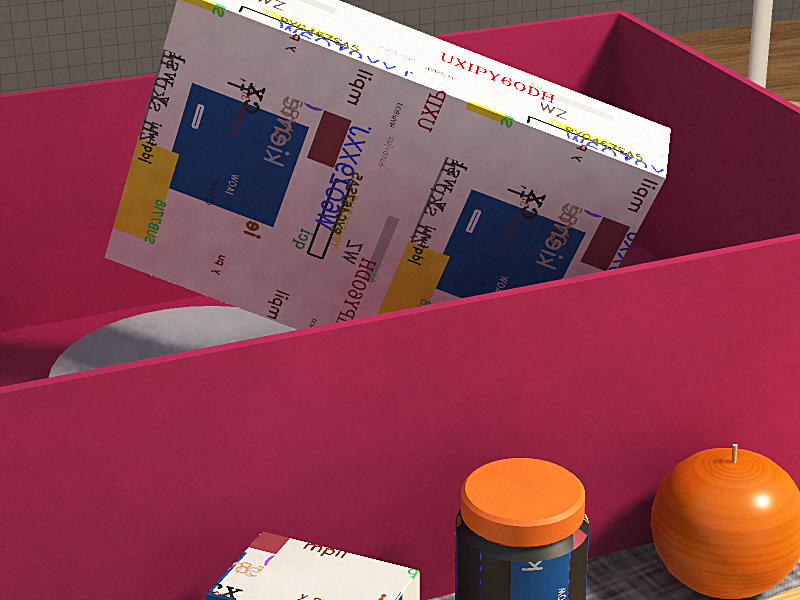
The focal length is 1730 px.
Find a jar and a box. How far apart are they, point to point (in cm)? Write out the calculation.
Jar: pixel (521, 533), depth ≈ 80.1 cm
Box: pixel (368, 167), depth ≈ 98.0 cm
Offset in the image plane ≈ 19.8 cm
Depth offset = 98.0 − 80.1 = 17.9 cm
Distance = √(offset in the image plane² + depth offset²) = √(19.8² + 17.9²) = 26.7 cm
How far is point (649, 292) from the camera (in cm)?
88.4
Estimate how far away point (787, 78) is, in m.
4.16
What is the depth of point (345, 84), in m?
0.95
